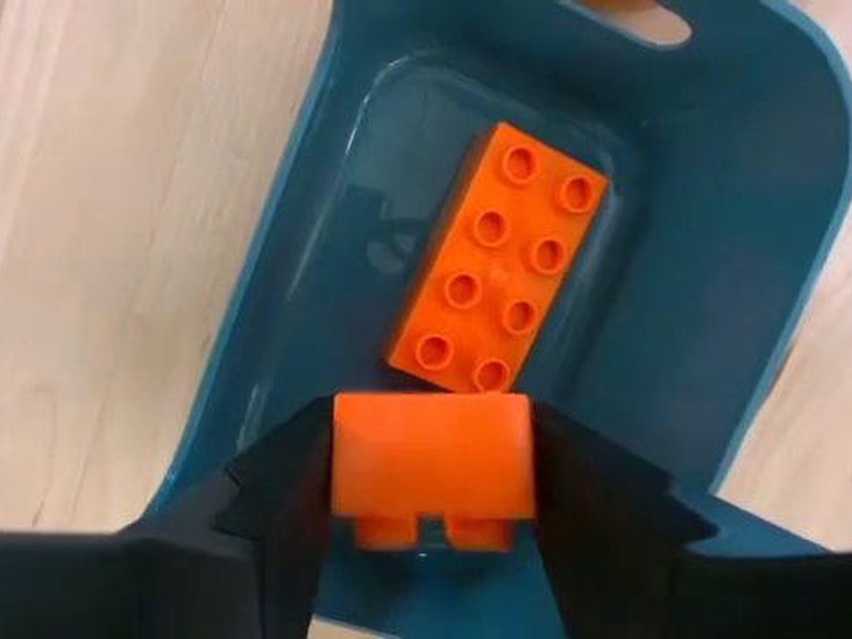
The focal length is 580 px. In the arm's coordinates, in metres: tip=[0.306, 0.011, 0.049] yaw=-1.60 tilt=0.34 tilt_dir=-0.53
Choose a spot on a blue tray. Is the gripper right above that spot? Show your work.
Blue tray: at (799, 267)
Going straight down, the gripper lands at: (430, 424)
Gap right in the image ~ 0.073 m
Gap up in the image ~ 0.030 m
Image right, in the arm's axes = (cos(yaw), sin(yaw)) = (cos(-1.60), sin(-1.60)) = (-0.029, -1.000)
Image up, in the arm's axes = (-sin(yaw), cos(yaw)) = (1.000, -0.029)
Move = gap right * image right + gap up * image up = 0.073 * (-0.029, -1.000) + 0.030 * (1.000, -0.029) = (0.028, -0.074) m
Target = tip + move = (0.306, 0.011) + (0.028, -0.074) = (0.334, -0.063) m
Length of the move = sqrt(0.028**2 + (-0.074)**2) = 0.079 m
Lined up (within 0.02 m)? 0.079 >= 0.02, so no
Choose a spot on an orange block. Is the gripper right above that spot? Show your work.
Orange block: at (435, 465)
Going straight down, the gripper lands at: (430, 424)
Gap right in the image ~ -0.004 m
Gap up in the image ~ -0.002 m
Image right, in the arm's axes = (cos(yaw), sin(yaw)) = (cos(-1.60), sin(-1.60)) = (-0.029, -1.000)
Image up, in the arm's axes = (-sin(yaw), cos(yaw)) = (1.000, -0.029)
Move = gap right * image right + gap up * image up = -0.004 * (-0.029, -1.000) + (-0.002) * (1.000, -0.029) = (-0.002, 0.004) m
Target = tip + move = (0.306, 0.011) + (-0.002, 0.004) = (0.304, 0.015) m
Length of the move = sqrt((-0.002)**2 + 0.004**2) = 0.004 m
Lined up (within 0.02 m)? 0.004 < 0.02, so yes
